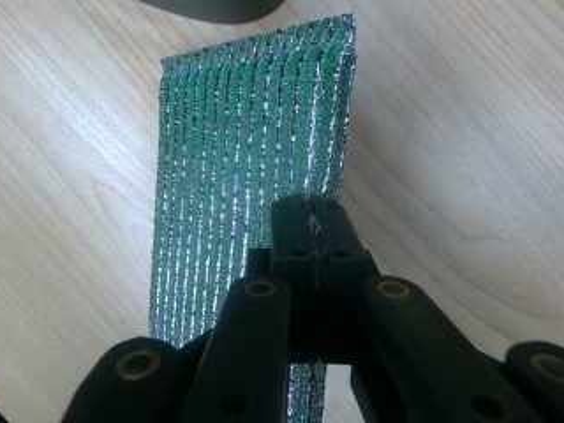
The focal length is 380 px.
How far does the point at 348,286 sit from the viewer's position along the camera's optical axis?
3.11 inches

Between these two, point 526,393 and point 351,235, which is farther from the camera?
point 351,235

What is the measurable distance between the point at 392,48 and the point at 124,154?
0.138 meters

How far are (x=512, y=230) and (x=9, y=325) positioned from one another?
258 millimetres

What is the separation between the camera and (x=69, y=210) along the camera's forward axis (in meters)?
0.189

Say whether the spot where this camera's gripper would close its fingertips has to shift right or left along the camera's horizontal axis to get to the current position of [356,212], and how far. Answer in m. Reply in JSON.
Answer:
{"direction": "right", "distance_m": 0.032}

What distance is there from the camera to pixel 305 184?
11.6cm

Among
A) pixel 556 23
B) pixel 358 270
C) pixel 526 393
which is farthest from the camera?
pixel 556 23

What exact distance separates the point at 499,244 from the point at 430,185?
4.3 centimetres

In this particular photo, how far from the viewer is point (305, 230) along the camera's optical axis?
92mm

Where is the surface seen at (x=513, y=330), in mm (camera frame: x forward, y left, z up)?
(190, -112, -58)

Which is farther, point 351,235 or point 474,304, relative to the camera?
point 474,304

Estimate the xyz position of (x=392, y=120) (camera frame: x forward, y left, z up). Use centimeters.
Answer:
(18.2, -5.1, 4.3)

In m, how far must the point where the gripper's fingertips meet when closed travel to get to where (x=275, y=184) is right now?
0.020

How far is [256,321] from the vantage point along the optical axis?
0.210 ft

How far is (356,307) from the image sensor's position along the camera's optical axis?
76mm

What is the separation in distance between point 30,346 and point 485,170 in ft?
0.807

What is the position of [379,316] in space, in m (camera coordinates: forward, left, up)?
(0.067, -0.017, -0.018)

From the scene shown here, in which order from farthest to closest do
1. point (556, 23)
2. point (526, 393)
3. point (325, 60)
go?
1. point (556, 23)
2. point (325, 60)
3. point (526, 393)

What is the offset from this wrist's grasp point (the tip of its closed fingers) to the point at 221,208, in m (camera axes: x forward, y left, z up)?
(0.033, 0.027, 0.007)

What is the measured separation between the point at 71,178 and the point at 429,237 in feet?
0.586

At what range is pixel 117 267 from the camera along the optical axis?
0.191 m

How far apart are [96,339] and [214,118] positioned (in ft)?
0.437

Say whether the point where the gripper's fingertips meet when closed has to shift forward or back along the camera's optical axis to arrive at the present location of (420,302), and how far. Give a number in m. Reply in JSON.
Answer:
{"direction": "back", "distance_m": 0.042}

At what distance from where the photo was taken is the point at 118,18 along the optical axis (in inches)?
7.10

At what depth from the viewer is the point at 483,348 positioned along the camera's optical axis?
0.191 metres
